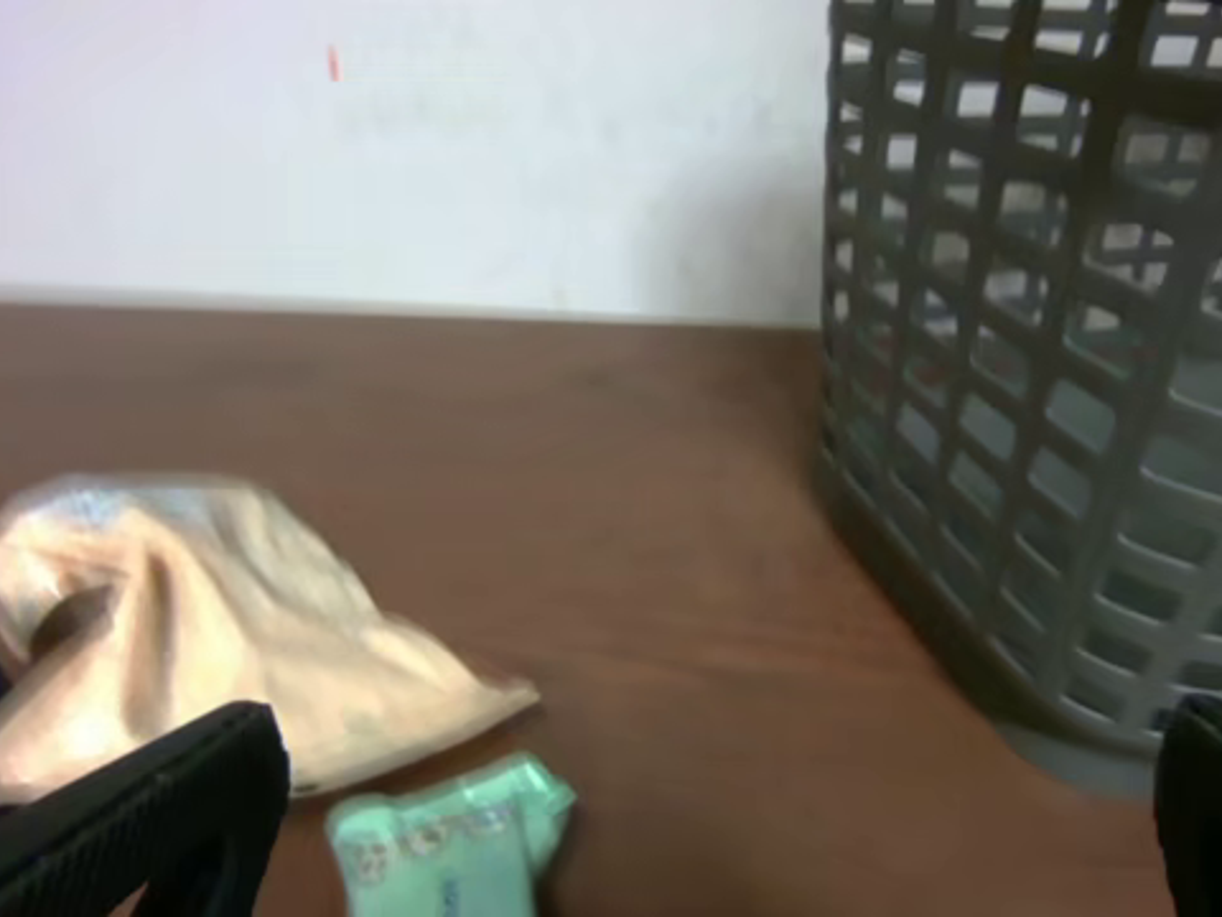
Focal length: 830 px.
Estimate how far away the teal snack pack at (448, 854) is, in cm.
21.1
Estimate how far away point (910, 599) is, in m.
0.359
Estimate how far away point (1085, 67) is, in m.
0.192
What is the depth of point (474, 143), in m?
0.555
